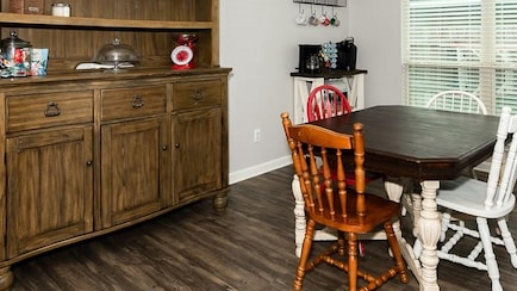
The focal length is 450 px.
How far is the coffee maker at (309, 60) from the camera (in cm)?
434.4
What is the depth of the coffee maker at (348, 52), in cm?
474.6
